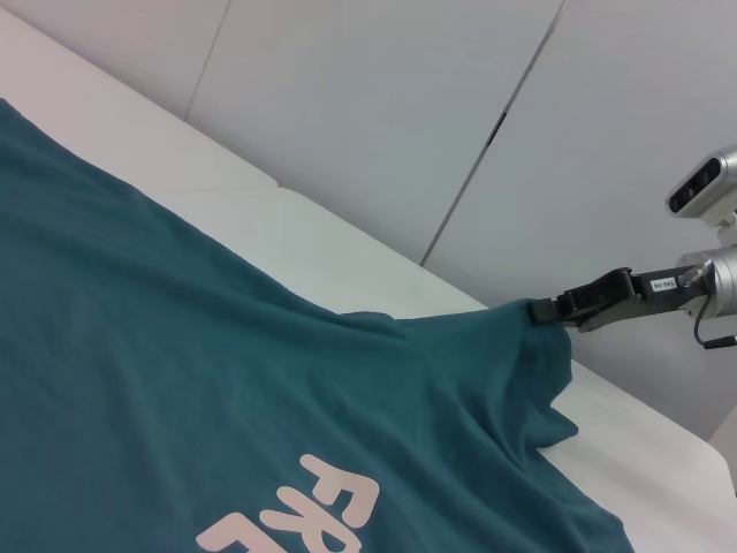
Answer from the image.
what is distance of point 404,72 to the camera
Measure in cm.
84.8
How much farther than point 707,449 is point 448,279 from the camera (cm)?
15.0
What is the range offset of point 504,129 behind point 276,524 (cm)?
48.8
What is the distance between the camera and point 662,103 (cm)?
75.2
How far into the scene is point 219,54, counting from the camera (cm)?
93.7
